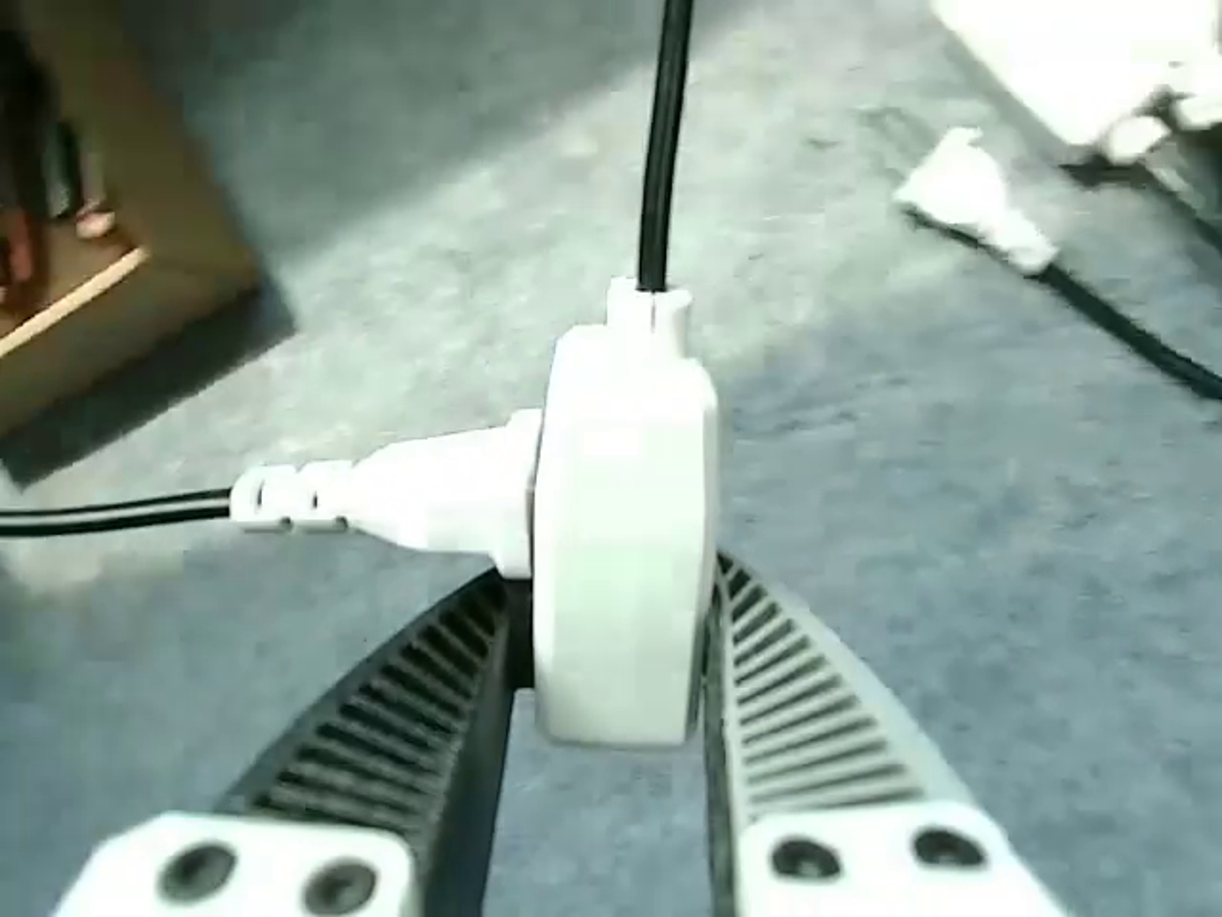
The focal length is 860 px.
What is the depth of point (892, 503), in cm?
24.0
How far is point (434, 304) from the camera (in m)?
0.27
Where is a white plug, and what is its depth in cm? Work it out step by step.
Position in the image: (957, 190)
Edges: (927, 157), (1047, 264)
Size in the image = sqrt((1047 - 927)**2 + (264 - 157)**2) = 161 px
Real size ~ 4.2 cm
Distance = focal length * real size / size in the image = 860 * 4.2 / 161 = 22.4 cm
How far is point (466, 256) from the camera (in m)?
0.27
